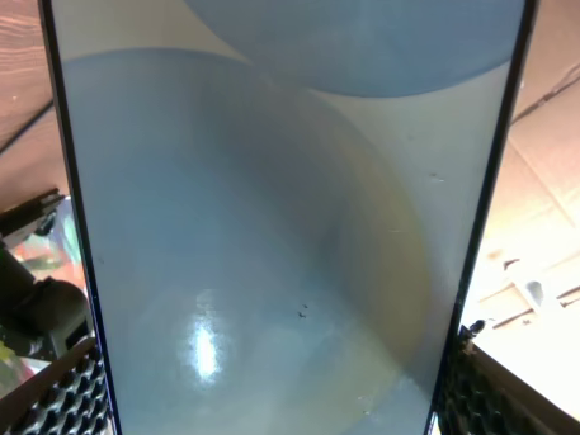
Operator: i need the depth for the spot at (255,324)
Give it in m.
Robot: 0.082 m
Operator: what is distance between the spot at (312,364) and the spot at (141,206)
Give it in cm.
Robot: 4.8 cm
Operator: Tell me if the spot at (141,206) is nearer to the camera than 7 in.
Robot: yes
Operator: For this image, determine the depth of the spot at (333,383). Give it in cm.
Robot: 8.9 cm
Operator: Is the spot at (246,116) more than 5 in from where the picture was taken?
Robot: no
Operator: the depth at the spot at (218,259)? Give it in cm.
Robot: 7.7 cm
